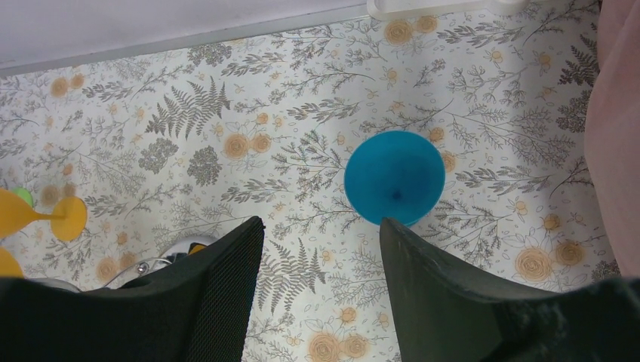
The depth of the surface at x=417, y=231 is 423 mm.
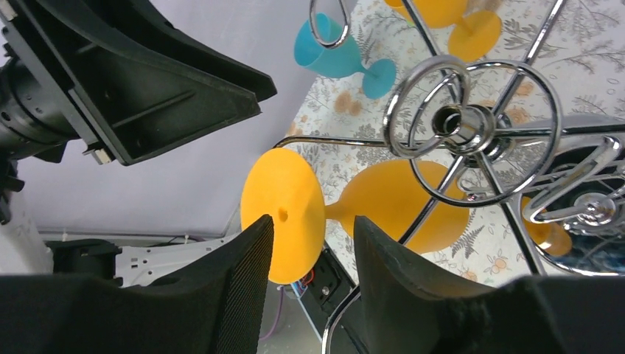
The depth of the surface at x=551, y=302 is 31 mm.
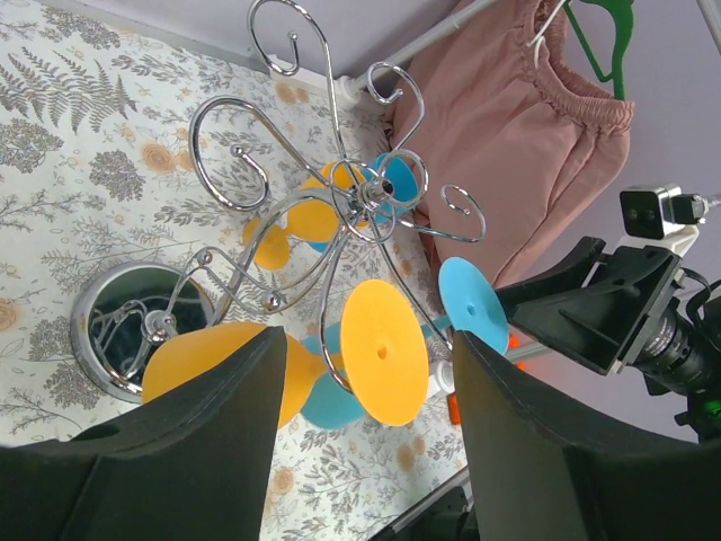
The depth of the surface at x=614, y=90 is 607 mm.
